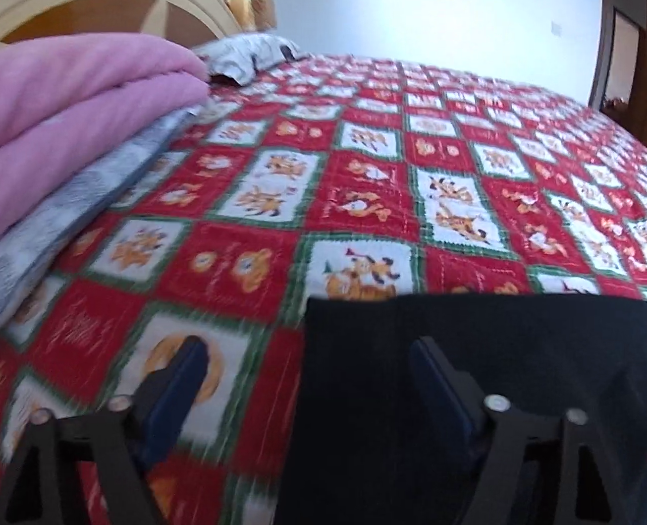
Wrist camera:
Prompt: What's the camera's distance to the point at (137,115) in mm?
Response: Approximately 311 millimeters.

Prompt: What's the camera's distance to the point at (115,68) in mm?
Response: Approximately 258 millimeters.

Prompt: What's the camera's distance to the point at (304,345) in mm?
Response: Approximately 174 millimeters.

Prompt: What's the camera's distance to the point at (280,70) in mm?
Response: Approximately 787 millimeters.

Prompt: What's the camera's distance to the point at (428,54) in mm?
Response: Approximately 1676 millimeters.

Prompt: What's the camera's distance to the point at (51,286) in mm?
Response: Approximately 200 millimeters.

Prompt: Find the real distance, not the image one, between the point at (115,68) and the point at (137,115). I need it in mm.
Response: roughly 73 millimeters

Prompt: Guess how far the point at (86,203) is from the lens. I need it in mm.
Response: The camera is 247 millimeters from the point at (86,203).

